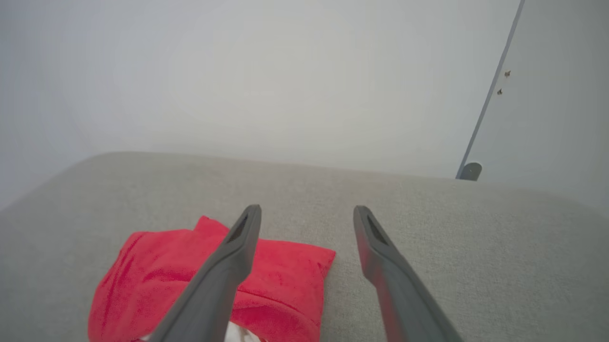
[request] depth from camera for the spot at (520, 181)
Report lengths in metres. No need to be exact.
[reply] roughly 0.59 m
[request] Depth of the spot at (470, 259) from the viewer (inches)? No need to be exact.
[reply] roughly 10 in
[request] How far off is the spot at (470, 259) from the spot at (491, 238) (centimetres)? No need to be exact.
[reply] roughly 5 cm
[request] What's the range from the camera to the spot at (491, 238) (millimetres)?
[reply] roughly 286 mm
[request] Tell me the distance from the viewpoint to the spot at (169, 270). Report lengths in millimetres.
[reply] roughly 214 mm
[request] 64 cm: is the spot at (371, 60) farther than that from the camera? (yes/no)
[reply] no
